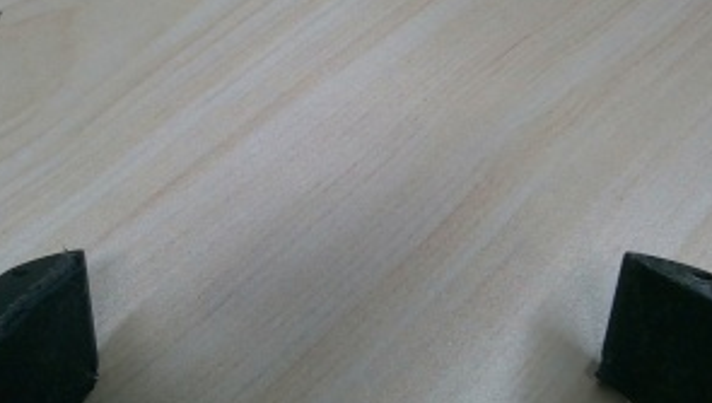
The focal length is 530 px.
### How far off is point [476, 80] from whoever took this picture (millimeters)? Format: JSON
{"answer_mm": 135}

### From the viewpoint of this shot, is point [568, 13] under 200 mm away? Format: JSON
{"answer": true}

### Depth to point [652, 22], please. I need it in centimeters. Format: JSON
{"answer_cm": 14.9}

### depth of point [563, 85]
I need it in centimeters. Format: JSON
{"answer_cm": 13.6}

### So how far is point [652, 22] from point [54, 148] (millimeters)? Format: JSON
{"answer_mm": 155}

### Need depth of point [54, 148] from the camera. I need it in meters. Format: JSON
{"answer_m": 0.117}

